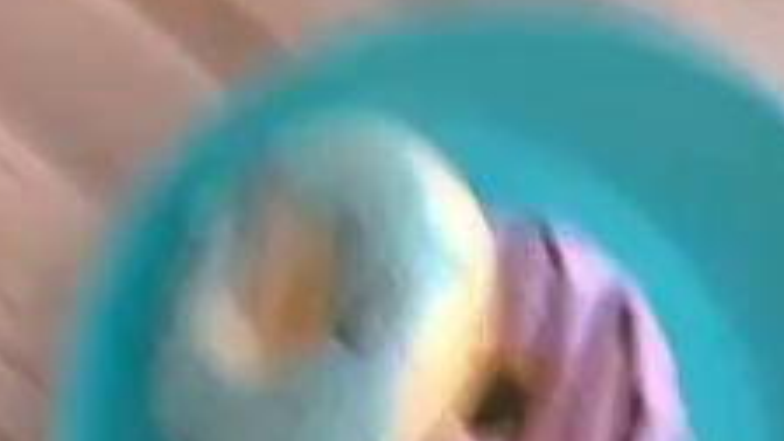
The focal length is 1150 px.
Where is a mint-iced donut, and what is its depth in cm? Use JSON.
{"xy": [320, 362], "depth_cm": 22.3}
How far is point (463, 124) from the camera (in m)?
0.266
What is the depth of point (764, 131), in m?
0.251
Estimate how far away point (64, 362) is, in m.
0.283
